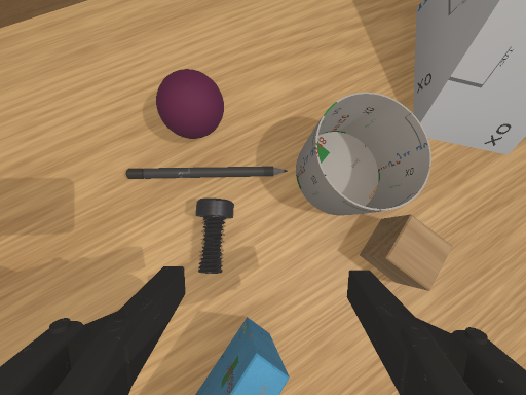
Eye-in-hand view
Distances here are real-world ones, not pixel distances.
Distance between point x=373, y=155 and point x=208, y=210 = 13.7 centimetres
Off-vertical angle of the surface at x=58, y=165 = 90 deg
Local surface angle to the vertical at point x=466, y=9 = 0 deg
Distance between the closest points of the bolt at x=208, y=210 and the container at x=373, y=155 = 5.1 centimetres
